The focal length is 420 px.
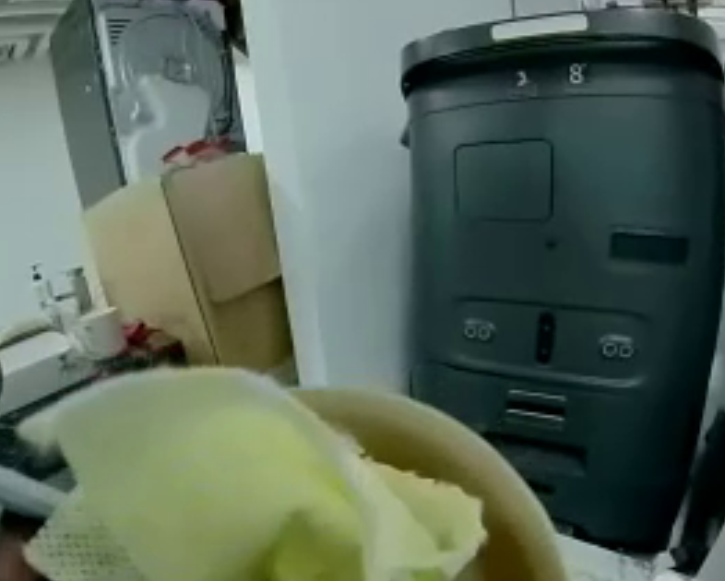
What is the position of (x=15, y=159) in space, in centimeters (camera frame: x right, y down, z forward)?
(-235.4, -106.5, 241.6)

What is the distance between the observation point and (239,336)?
2.821 ft

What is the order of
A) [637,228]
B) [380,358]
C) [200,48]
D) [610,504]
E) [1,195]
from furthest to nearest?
[1,195] → [200,48] → [380,358] → [610,504] → [637,228]

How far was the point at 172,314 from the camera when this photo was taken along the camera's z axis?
0.858 meters

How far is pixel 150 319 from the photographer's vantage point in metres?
0.936

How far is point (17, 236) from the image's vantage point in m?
2.448

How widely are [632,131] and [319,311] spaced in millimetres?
623

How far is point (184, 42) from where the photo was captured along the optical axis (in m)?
1.492

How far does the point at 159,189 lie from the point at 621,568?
85.1 centimetres

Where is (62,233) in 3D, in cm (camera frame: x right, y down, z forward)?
(-217.1, -52.5, 270.2)

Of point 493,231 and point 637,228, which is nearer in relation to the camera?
point 637,228

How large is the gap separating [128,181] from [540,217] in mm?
1323

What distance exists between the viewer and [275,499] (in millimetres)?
95

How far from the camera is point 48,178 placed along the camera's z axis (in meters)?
2.610

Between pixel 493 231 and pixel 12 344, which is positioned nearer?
pixel 493 231

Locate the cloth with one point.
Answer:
[214,491]

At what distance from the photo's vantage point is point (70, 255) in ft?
9.051

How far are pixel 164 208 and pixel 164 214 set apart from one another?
0.012 m
